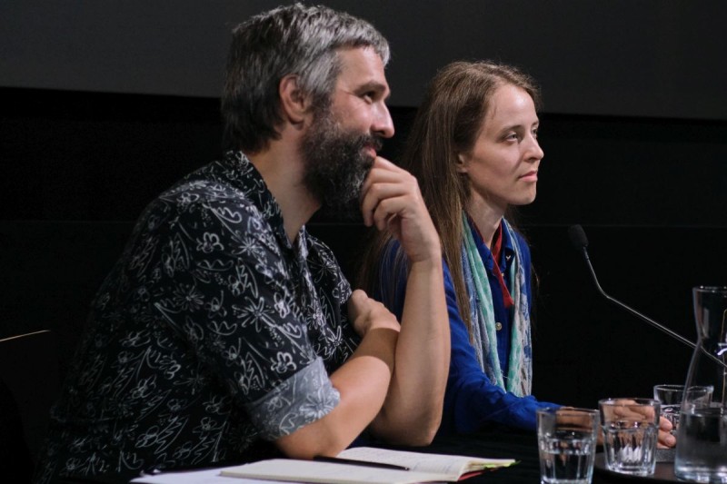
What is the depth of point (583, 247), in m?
5.449
